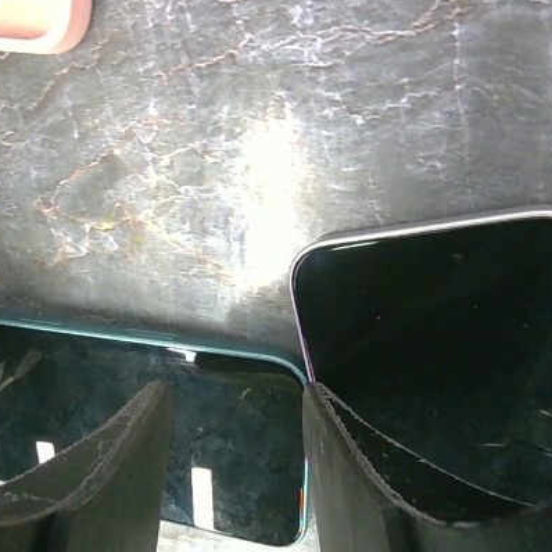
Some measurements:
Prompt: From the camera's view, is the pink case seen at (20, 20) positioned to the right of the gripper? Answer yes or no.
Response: no

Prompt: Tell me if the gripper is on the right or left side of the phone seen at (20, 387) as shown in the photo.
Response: right

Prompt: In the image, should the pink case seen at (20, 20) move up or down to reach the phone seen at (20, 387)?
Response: down

